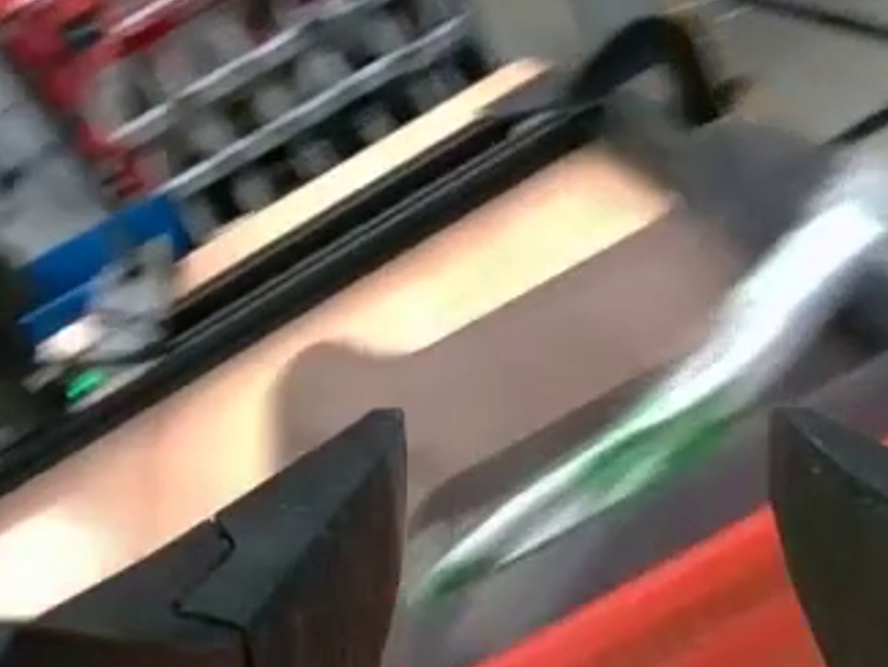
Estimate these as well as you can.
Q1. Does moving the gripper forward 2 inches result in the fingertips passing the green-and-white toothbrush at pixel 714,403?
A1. No.

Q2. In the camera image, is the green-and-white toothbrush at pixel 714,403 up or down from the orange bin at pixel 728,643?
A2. Up.

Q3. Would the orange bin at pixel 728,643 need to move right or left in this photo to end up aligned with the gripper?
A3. Left.

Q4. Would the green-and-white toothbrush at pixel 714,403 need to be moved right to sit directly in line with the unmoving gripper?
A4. No.

